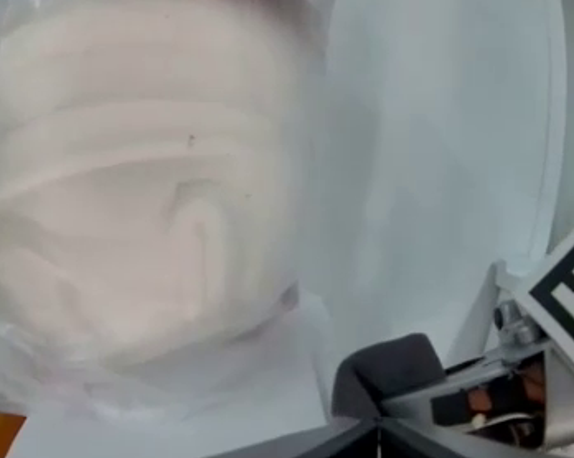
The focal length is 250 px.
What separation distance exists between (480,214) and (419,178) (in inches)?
7.87

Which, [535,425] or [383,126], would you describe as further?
[383,126]

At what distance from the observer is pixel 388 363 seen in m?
0.146

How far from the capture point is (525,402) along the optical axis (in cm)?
7.3

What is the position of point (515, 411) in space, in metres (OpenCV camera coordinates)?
(0.125, 0.102, 0.075)

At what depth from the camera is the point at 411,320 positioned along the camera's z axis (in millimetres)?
539

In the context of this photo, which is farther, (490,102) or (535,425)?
(490,102)

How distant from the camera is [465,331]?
546mm

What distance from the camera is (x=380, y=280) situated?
0.525 m

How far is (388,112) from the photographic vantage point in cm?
47.8

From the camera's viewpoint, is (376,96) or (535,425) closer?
(535,425)

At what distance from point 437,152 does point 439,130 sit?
0.158 feet

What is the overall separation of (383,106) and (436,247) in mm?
336

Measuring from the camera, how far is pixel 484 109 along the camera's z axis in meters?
0.466

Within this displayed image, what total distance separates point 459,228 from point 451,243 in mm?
43

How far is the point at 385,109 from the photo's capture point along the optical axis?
477 millimetres

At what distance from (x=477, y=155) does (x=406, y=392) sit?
23.26 inches

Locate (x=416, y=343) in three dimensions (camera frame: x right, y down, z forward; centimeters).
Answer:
(8.8, 8.0, 14.6)

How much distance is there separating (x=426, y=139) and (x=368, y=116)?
134 millimetres

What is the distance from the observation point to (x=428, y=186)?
0.496 m

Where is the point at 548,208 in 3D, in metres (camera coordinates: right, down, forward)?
(0.750, -0.121, 0.490)
